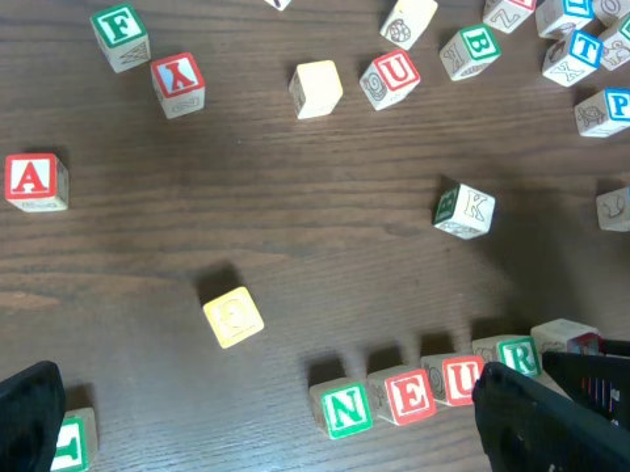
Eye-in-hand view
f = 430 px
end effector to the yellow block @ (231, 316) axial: 149 millimeters
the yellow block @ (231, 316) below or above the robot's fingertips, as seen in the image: Above
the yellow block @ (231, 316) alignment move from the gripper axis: Left 21 millimeters, down 92 millimeters
